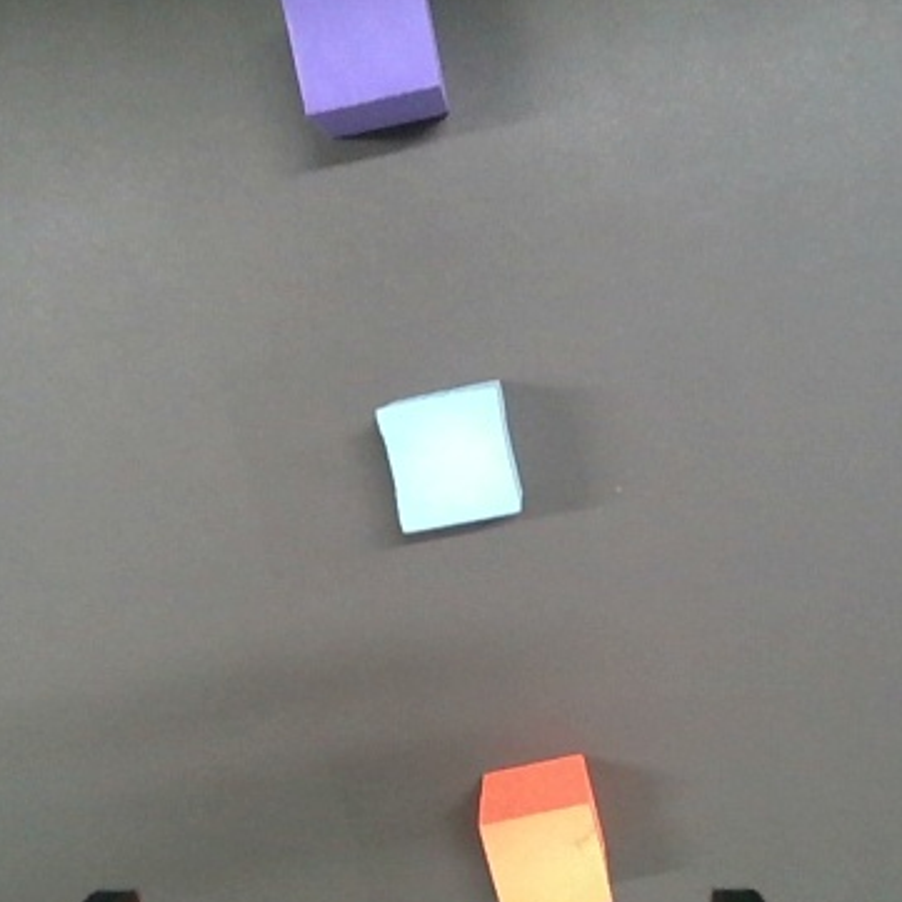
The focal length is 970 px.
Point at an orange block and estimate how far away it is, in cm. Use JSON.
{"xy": [540, 810], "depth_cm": 51.2}
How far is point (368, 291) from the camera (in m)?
0.503
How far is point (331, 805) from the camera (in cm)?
58.2
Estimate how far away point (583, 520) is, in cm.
53.0
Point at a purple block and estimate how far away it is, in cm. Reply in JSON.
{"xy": [361, 36], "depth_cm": 41.3}
